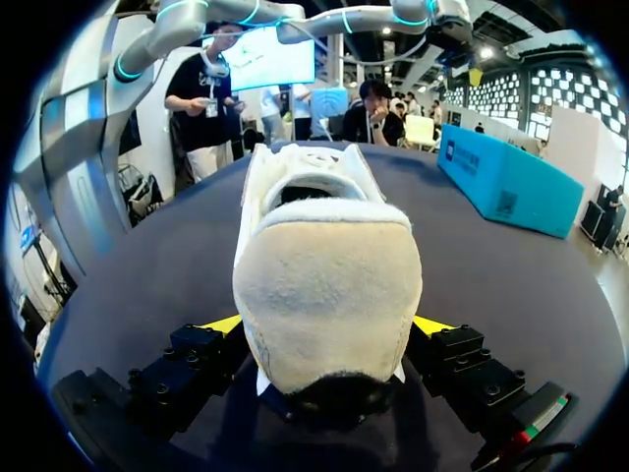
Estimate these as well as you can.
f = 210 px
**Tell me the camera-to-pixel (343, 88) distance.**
7.9 ft

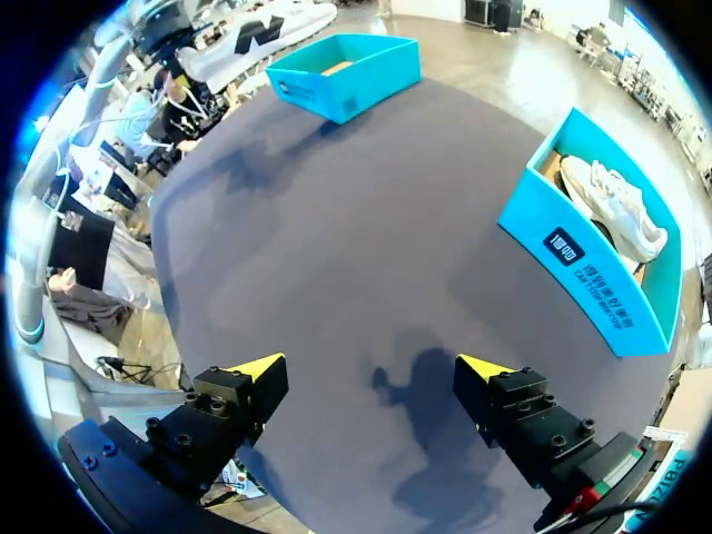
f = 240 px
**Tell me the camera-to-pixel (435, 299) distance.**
1.1 ft

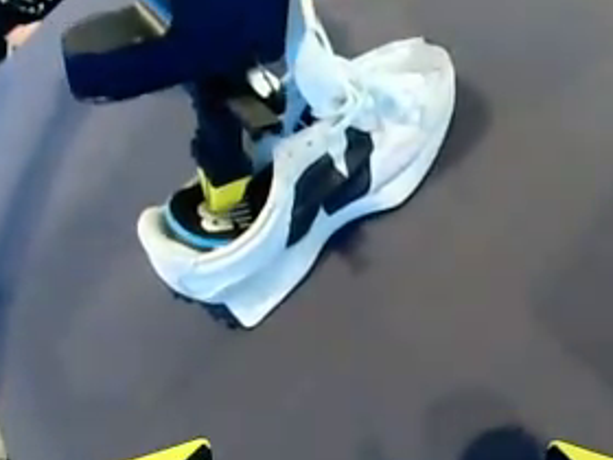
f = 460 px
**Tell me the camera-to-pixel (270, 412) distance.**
1.1 ft

